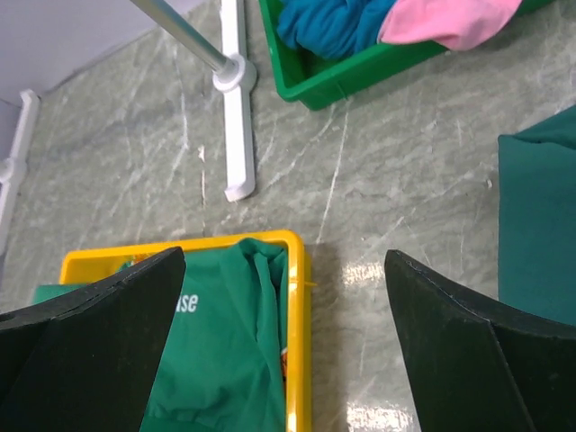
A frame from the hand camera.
Q: Which object, point (x=532, y=209) or the tray at (x=294, y=261), has more distance to the camera?
A: The tray at (x=294, y=261).
Q: Give me the depth of point (x=412, y=43). A rough figure will do. Say it as you would aloud.
A: Thirteen inches.
Q: When you look at this photo, can you tell me which of the two, point (x=151, y=266) or point (x=453, y=376), is positioned farther away from the camera that took it?
A: Point (x=151, y=266).
Q: At what distance from the camera does point (x=61, y=381) appear? A rough figure will do. Say it as you would aloud.
A: Three inches.
Q: Depth estimate for point (x=508, y=164), please. A rough figure will do. Say it as you would aloud.
A: Twelve inches.
Q: Point (x=168, y=400) — depth? A rough figure will do. Say it as you would aloud.
A: Fourteen inches.
